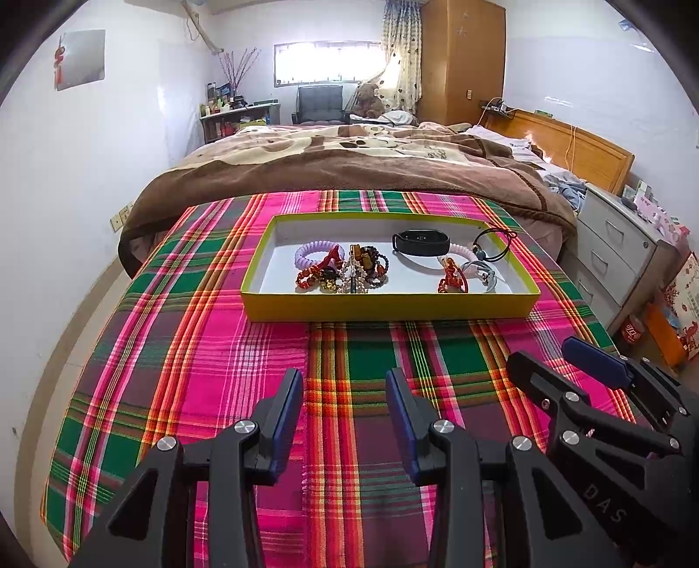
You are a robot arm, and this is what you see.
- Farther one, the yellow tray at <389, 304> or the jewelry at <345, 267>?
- That would be the jewelry.
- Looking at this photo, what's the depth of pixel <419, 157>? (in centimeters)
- Somewhere near 92.2 cm.
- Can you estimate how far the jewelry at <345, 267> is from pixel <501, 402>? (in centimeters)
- ~18.5 cm
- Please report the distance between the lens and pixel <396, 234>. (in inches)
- Estimated at 11.8 in.
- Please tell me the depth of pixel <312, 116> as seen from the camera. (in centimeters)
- I'd say 217.1 cm.
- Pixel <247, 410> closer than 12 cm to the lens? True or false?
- false
